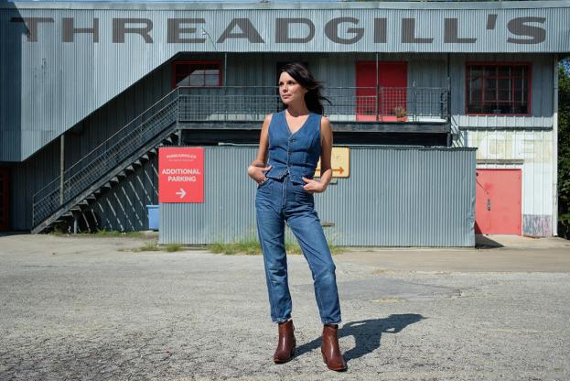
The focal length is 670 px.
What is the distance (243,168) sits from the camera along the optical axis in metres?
16.9

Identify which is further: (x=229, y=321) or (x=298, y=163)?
(x=229, y=321)

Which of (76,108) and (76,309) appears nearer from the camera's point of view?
(76,309)

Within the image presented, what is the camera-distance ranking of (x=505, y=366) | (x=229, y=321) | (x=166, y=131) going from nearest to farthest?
(x=505, y=366) → (x=229, y=321) → (x=166, y=131)

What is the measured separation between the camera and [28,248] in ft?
54.2

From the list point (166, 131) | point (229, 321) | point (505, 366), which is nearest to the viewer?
point (505, 366)

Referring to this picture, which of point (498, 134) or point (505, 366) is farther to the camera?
point (498, 134)

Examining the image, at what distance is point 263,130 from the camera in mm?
4397

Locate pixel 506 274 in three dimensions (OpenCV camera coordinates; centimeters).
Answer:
(307, 116, 930)

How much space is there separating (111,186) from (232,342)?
1842 cm

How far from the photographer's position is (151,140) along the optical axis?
71.5 ft

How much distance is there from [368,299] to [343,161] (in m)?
10.3

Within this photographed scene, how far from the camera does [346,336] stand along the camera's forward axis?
4828 millimetres

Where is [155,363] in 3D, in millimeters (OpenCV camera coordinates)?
(-770, 1029, 4006)

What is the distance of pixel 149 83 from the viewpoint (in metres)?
24.1

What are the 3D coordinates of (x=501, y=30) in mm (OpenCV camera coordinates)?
(7290, -5368, 22495)

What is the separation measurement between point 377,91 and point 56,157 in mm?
11713

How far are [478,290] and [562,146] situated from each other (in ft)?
68.3

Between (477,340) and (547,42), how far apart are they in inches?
796

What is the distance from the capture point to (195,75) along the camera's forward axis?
2408cm

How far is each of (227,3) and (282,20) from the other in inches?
77.0

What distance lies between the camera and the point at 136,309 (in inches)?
241

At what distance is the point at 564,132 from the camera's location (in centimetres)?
2829
